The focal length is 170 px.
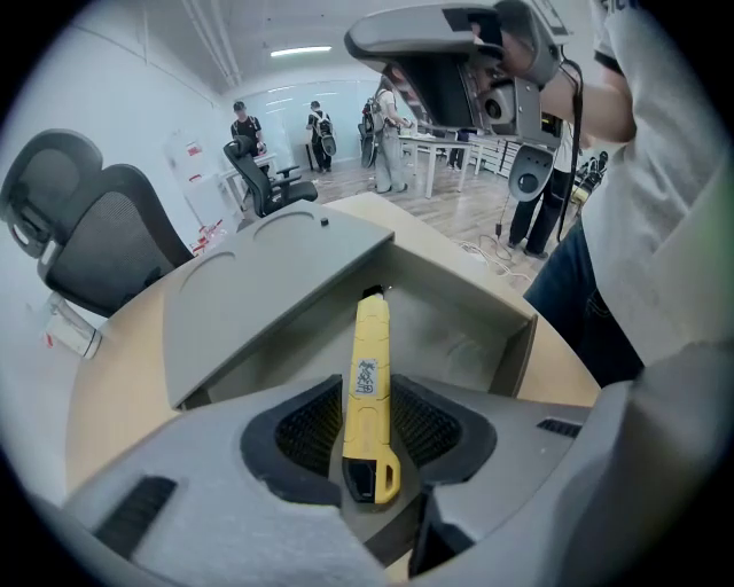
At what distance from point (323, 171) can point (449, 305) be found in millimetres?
4543

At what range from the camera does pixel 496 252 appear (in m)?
1.308

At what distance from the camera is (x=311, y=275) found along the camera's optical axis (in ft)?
0.475

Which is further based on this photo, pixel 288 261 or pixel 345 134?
pixel 345 134

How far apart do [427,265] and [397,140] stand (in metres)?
2.470

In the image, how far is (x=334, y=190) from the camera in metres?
2.570

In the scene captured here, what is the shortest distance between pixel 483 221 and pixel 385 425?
86.81 inches

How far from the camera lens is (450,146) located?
5.680 ft

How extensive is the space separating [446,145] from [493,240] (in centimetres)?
142.2

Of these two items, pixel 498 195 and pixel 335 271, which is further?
pixel 498 195

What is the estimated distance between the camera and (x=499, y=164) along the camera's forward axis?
9.636 feet

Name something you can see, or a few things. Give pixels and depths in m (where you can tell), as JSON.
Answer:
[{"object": "box floor", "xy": [459, 339]}, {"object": "knife", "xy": [367, 378], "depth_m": 0.099}]

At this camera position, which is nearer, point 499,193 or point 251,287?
point 251,287

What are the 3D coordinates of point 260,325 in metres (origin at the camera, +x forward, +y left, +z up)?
(0.116, 0.078, -0.026)

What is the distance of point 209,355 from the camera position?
0.099 metres

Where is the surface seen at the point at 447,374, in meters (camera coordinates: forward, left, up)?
(0.137, -0.074, -0.075)

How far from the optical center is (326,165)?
3462 millimetres

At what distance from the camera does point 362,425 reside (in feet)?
0.292
